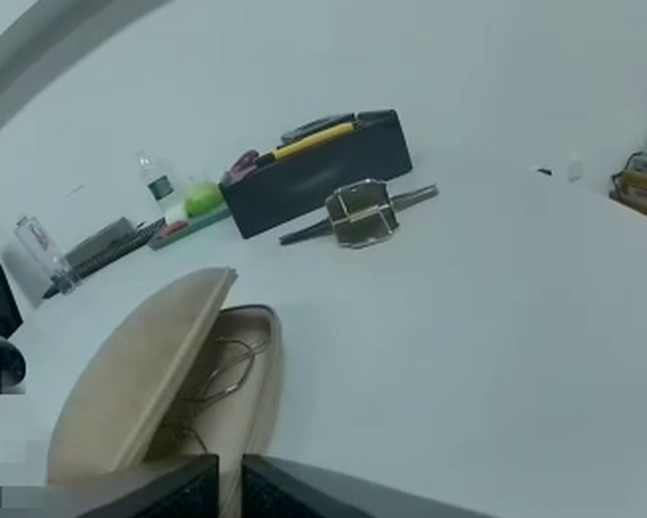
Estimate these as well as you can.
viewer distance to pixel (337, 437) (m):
0.125
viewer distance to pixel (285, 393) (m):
0.153
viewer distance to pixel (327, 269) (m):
0.259
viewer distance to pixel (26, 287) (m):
0.811
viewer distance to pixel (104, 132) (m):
0.723
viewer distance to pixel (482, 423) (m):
0.114
